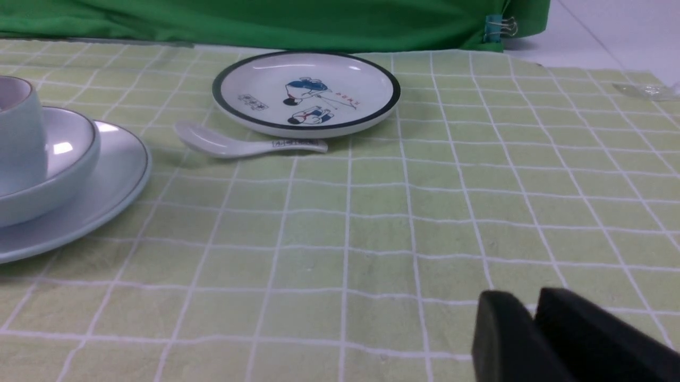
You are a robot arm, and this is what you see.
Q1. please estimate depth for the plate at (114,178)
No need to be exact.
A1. 37 cm.

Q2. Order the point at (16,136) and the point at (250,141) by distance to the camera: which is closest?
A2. The point at (16,136).

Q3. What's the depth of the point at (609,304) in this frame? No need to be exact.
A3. 30 cm.

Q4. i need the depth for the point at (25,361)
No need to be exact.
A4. 26 cm.

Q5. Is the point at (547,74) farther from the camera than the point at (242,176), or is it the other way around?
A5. The point at (547,74).

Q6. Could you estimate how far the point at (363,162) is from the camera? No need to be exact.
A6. 43 cm.

